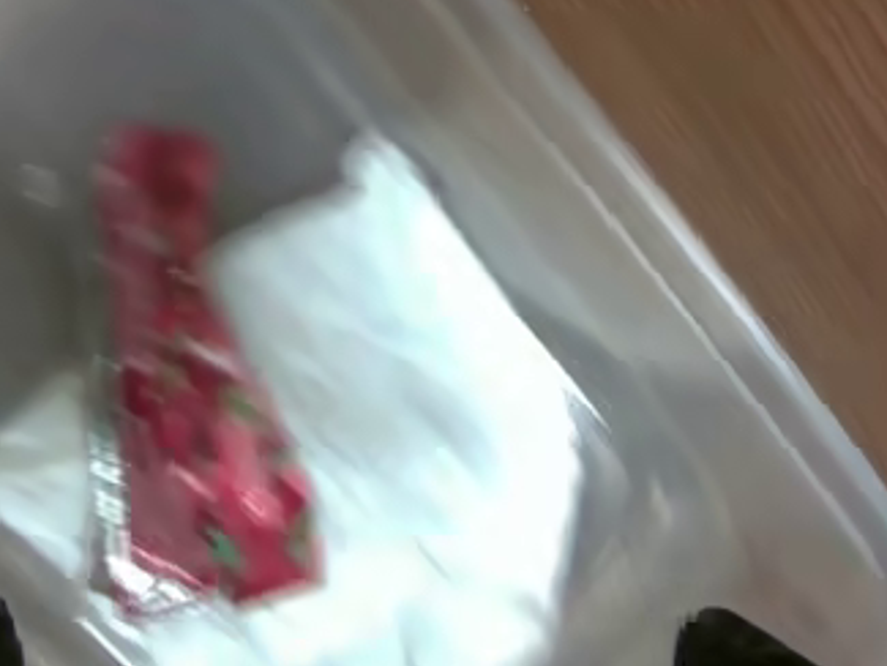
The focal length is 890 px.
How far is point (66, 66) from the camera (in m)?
0.251
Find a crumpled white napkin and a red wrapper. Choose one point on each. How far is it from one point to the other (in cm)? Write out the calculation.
Crumpled white napkin: at (391, 424), depth: about 24.9 cm
Red wrapper: at (192, 397), depth: about 23.9 cm
Gap across the image: about 5.5 cm
Depth gap = 24.9 - 23.9 = 1.0 cm
Total distance = sqrt(gap across the image^2 + depth gap^2) = sqrt(5.5^2 + 1.0^2) = 5.6 cm
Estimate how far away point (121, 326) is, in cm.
24.1
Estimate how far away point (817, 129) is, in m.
0.297
